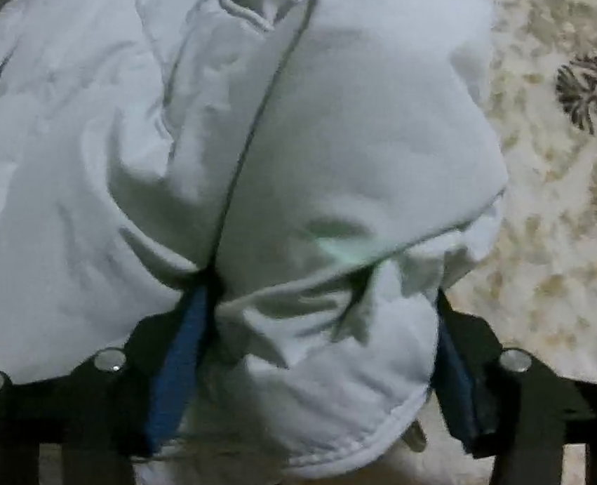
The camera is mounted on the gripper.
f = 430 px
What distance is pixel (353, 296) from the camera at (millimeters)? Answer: around 91 millimeters
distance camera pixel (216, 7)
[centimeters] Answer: around 16.2 centimeters
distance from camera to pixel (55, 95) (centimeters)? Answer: around 14.3 centimeters
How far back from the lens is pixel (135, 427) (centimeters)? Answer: around 6.8 centimeters
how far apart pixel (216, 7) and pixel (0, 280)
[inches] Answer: around 5.4 inches
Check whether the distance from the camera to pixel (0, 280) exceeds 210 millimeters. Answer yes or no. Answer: no
